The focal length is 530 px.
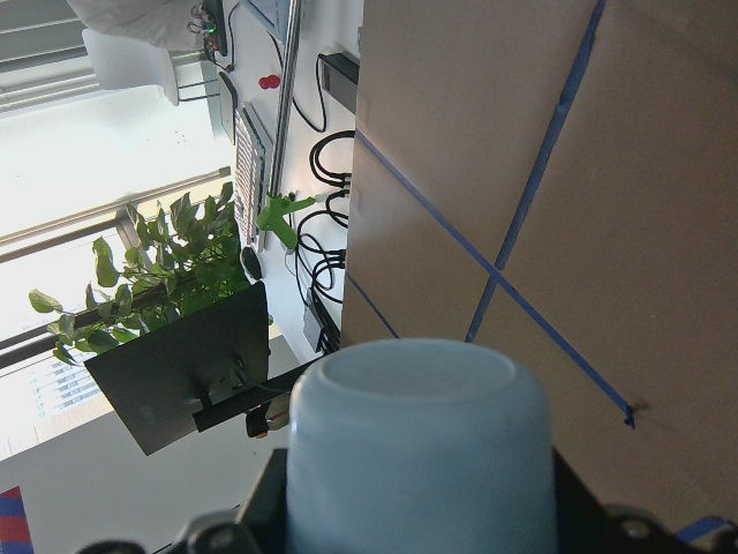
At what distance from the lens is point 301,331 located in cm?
134.8

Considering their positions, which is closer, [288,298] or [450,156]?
[450,156]

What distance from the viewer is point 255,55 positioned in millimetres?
930

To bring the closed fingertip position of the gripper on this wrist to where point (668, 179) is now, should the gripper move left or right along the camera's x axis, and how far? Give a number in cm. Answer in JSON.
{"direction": "right", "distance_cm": 15.8}

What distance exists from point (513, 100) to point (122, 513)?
7.573 ft

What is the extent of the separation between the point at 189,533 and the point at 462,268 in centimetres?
43.3

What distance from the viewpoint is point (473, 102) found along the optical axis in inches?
16.48

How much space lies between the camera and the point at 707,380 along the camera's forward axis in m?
0.335

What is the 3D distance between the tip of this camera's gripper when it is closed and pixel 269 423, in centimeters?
122.3

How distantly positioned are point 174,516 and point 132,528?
0.534 ft

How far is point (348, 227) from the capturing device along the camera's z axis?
28.03 inches

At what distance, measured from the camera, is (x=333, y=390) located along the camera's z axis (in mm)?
115

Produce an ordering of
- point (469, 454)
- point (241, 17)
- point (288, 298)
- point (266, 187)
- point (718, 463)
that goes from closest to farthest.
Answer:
point (469, 454), point (718, 463), point (241, 17), point (266, 187), point (288, 298)

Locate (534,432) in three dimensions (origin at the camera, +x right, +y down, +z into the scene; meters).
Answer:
(0.034, 0.033, 0.112)

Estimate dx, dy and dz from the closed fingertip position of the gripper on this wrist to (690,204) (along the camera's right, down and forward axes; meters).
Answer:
(0.168, -0.099, 0.142)

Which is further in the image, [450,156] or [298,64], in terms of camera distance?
[298,64]

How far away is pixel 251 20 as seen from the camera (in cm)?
88.3

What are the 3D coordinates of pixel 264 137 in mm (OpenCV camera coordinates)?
(-214, -263, 1032)

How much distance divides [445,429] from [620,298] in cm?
30.8

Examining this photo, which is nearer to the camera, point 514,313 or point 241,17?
point 514,313

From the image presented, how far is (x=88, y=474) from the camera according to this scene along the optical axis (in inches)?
86.15

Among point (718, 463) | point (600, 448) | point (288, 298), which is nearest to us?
point (718, 463)

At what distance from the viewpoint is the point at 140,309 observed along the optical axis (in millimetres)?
2752

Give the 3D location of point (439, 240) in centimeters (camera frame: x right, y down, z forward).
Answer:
(6.5, -3.3, 53.6)

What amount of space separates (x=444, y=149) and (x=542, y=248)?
0.127 meters

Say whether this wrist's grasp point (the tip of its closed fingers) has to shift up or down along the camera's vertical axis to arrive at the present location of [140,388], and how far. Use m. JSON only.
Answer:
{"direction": "down", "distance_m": 0.145}

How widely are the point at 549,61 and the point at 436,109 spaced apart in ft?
0.426
